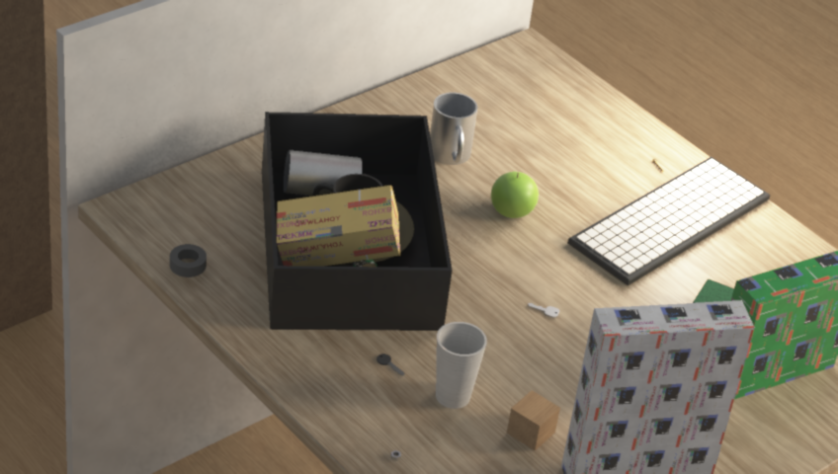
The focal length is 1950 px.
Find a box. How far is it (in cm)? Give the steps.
Location: (338, 227)
Edge pixels: (277, 237), (397, 220)
Size in the image = √((397 − 277)² + (237 − 220)²) = 121 px
Physical size ≈ 18.0 cm
Depth = focal length × physical size ÷ size in the image = 1950 × 18.0 ÷ 121 = 290.1 cm
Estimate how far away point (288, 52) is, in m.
3.22
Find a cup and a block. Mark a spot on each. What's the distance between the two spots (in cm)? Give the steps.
Cup: at (458, 362), depth ≈ 273.3 cm
Block: at (533, 420), depth ≈ 273.0 cm
Offset across the image ≈ 13.2 cm
Depth offset = 273.3 − 273.0 = 0.3 cm
Total distance = √(offset across the image² + depth offset²) = √(13.2² + 0.3²) = 13.2 cm
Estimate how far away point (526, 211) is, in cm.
312.2
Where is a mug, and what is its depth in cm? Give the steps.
Location: (453, 127)
Edge pixels: (448, 164), (457, 93)
Size in the image = √((457 − 448)² + (164 − 93)²) = 72 px
Physical size ≈ 12.0 cm
Depth = focal length × physical size ÷ size in the image = 1950 × 12.0 ÷ 72 = 325.0 cm
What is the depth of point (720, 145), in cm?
459.7
